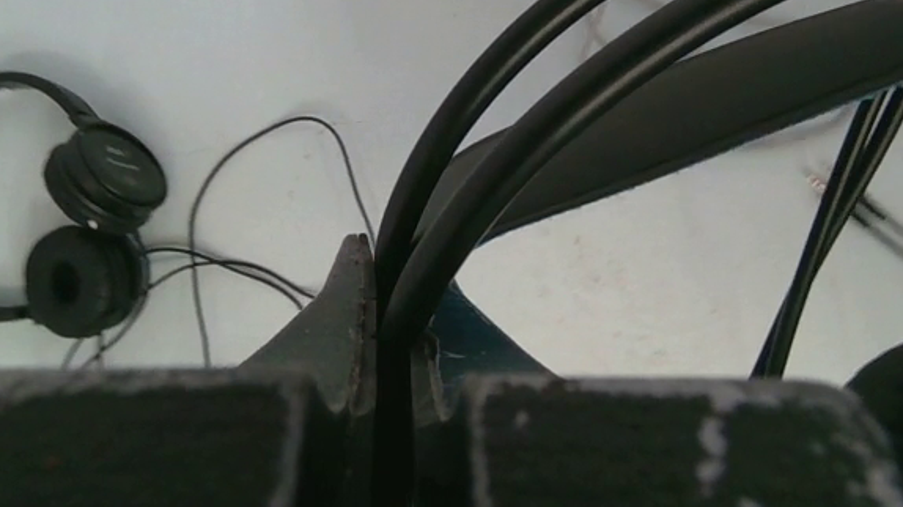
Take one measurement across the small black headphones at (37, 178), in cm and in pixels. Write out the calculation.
True size: about 15.1 cm
Opposite edges: (7, 320), (57, 86)
Size in the image = sqrt((57 - 7)^2 + (320 - 86)^2) = 239 px
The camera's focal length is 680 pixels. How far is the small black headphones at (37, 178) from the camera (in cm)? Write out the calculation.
Distance = focal length * true size / size in the image = 680 * 15.1 / 239 = 43.0 cm
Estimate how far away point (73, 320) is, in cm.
39.9
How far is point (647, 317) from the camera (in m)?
0.418
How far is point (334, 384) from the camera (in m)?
0.072
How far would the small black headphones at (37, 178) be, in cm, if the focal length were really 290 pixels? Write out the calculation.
Distance = focal length * true size / size in the image = 290 * 15.1 / 239 = 18.3 cm
